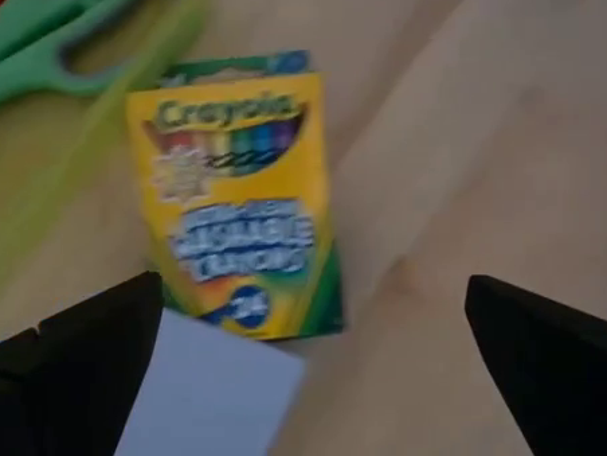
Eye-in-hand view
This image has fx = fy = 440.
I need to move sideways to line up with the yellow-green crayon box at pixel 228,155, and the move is 30 millimeters left.
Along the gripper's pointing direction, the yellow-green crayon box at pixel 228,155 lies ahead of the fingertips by 64 millimeters.
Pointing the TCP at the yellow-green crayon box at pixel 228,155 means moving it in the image up.
